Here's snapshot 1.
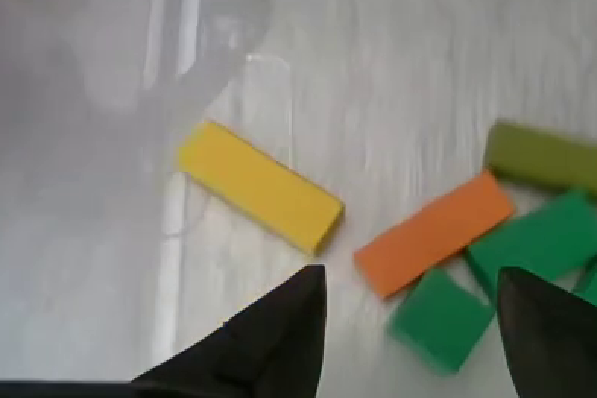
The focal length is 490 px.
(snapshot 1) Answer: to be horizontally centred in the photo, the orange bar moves left.
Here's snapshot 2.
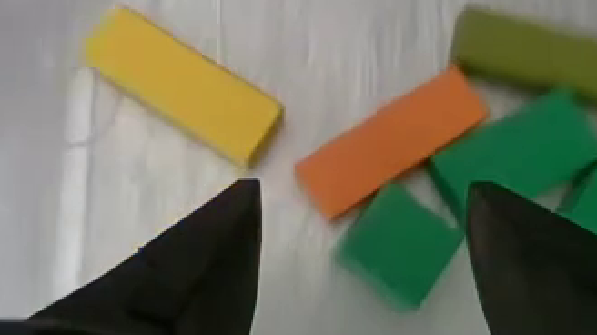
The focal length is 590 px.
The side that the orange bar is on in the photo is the right.
